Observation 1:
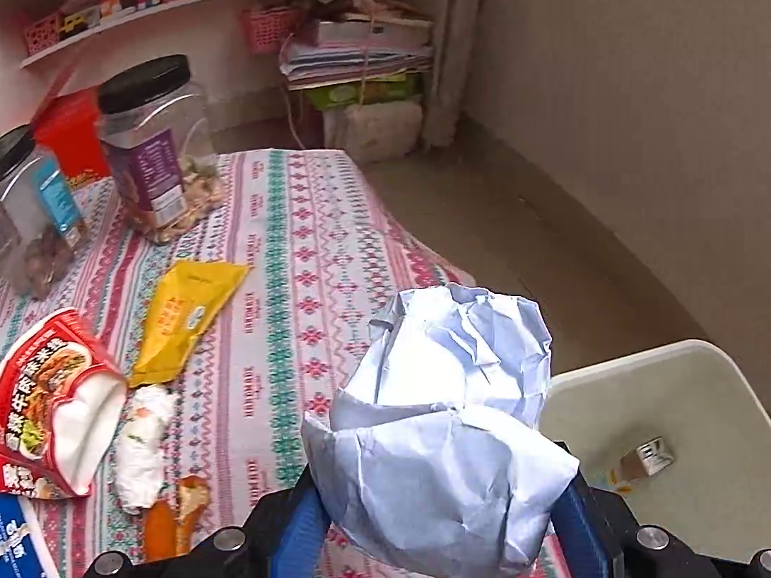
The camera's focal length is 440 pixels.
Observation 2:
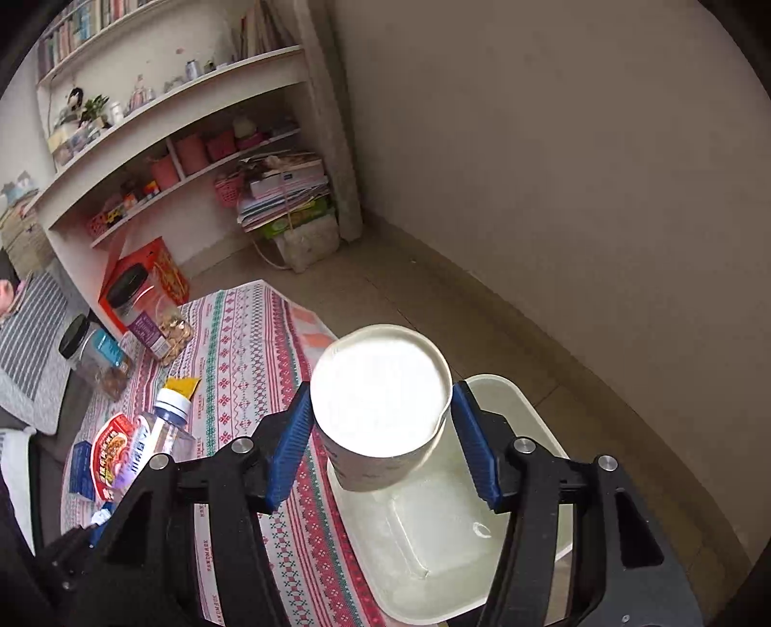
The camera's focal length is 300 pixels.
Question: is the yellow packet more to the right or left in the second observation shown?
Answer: left

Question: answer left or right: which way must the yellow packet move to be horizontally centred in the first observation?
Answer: right

